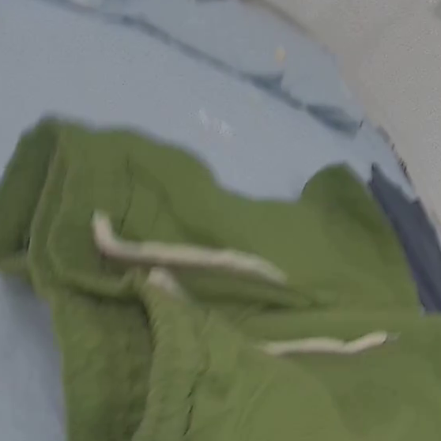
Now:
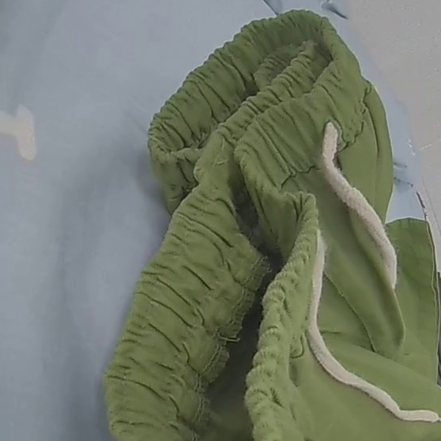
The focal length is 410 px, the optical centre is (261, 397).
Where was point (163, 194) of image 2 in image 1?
[13, 273]
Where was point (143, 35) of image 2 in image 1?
out of view
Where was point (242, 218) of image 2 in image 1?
[19, 289]
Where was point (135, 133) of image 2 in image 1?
out of view
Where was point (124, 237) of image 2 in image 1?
out of view
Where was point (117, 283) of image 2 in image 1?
out of view
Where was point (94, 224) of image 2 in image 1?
out of view
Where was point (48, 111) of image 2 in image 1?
out of view
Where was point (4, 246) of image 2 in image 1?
out of view
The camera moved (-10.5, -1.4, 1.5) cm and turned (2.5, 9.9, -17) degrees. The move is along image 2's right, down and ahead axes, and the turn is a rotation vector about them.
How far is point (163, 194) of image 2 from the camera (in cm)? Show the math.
Match in image 1: (13, 273)
Lens distortion: too large to triangulate
Estimated depth ~ 17.1 cm
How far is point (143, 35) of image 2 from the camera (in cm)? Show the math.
Match in image 1: out of view, so can't triangulate
Estimated depth ~ 18.3 cm
